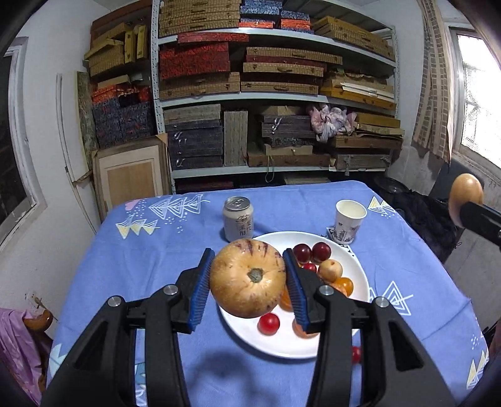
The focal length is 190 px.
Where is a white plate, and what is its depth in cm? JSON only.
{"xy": [357, 268], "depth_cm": 30.1}
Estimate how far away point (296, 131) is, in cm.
125.3
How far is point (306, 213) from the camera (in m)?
0.50
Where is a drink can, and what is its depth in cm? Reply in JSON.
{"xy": [238, 218], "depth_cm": 38.0}
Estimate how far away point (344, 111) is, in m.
1.18
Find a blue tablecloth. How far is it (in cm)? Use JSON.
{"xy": [141, 257], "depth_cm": 37.4}
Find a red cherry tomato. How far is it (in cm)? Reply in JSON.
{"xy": [269, 324], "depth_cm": 23.1}
